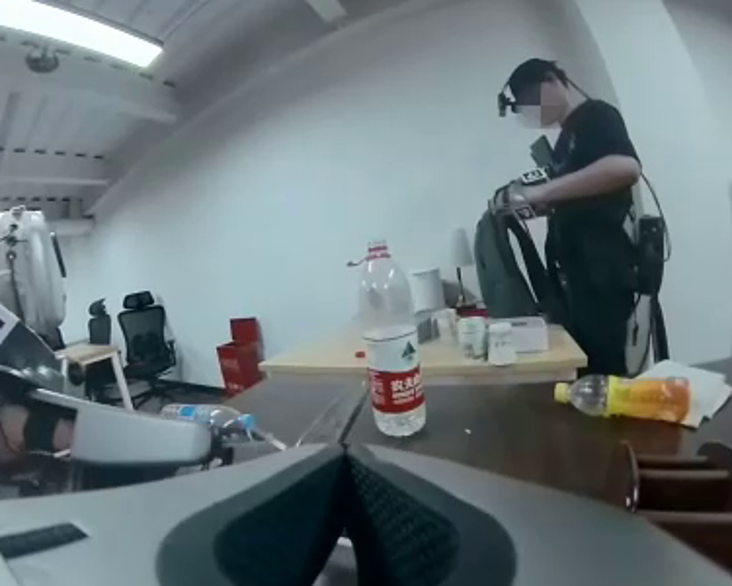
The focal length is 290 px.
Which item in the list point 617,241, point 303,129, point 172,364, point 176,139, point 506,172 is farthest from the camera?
point 172,364

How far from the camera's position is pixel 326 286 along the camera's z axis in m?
1.863

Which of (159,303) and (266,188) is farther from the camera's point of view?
(159,303)

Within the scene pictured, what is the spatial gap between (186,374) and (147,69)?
2.743 m

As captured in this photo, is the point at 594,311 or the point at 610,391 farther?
the point at 594,311

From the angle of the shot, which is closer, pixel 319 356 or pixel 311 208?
pixel 319 356

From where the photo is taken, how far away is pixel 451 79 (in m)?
1.390

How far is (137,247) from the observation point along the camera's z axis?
2.563 m

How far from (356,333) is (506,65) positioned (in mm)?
1611

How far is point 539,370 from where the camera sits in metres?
0.633

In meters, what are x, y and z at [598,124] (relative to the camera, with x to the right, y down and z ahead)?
(0.674, -0.480, 0.661)

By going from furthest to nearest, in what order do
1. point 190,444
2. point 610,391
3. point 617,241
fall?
point 617,241, point 610,391, point 190,444

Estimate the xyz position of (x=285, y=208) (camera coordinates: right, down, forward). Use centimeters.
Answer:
(-53.0, -56.9, 187.1)

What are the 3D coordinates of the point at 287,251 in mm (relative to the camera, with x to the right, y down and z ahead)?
(-525, -284, 1922)

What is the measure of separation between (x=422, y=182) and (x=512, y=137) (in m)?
0.536

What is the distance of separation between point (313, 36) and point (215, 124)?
102.2 centimetres

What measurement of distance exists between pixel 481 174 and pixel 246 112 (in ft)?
5.501

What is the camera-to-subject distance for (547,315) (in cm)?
88.0

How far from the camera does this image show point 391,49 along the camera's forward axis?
1.456 meters

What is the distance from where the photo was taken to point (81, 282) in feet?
10.341

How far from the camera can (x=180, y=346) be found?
8.347 feet

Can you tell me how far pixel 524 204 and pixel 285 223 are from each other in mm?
1511

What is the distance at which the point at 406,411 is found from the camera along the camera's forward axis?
45.3 centimetres
